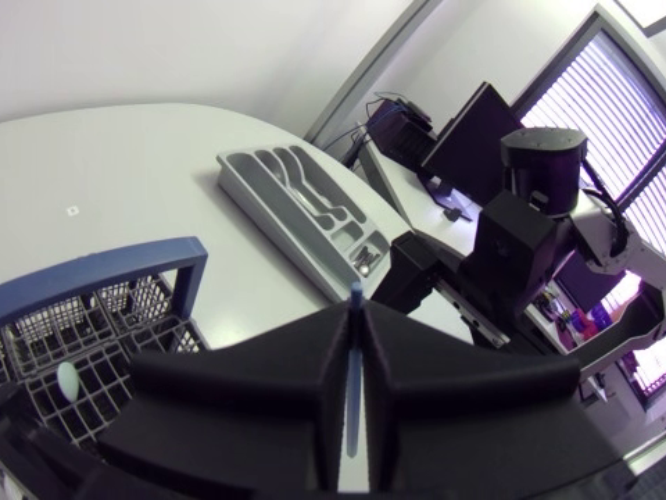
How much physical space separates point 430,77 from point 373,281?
183.3 centimetres

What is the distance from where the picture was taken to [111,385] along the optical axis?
163mm

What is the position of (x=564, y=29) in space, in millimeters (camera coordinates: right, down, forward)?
(1569, -1488, 1309)

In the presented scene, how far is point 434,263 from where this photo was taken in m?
0.21

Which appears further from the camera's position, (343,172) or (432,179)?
(432,179)

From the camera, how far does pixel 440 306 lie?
75.3 centimetres

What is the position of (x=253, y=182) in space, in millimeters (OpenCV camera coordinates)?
(-161, -132, 604)

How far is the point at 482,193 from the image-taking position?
4.517ft

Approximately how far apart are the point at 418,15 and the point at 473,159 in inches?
27.44

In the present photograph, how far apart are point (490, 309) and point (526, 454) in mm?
172

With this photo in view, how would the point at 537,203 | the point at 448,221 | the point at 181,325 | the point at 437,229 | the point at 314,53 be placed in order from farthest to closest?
the point at 448,221 > the point at 437,229 > the point at 314,53 > the point at 181,325 > the point at 537,203

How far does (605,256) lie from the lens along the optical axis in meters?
0.18

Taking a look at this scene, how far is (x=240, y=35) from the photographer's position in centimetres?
64.3

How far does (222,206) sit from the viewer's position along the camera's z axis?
1.754 feet

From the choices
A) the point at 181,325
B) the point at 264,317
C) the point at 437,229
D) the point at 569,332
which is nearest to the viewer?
the point at 181,325

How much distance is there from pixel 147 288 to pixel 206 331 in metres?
0.15

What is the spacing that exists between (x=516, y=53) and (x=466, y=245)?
149.7 centimetres

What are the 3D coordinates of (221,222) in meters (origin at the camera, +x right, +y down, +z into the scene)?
(-0.189, -0.043, 0.508)

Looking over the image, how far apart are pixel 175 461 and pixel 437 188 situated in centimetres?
156.5

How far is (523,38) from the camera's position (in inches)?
58.09

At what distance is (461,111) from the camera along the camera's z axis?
1.06 metres

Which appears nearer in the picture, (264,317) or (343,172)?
(264,317)

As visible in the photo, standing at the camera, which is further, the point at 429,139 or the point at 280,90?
the point at 429,139
